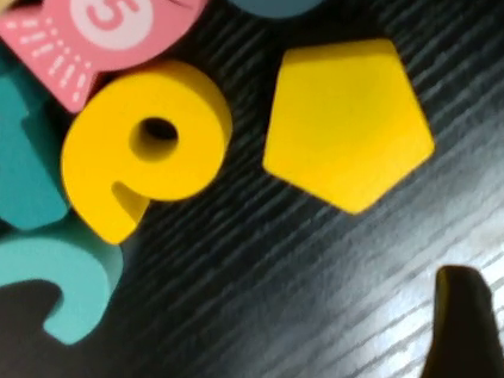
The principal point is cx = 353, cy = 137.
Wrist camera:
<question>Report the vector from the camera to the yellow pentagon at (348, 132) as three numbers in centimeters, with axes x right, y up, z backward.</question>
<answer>[-0.1, 0.1, -15.0]</answer>
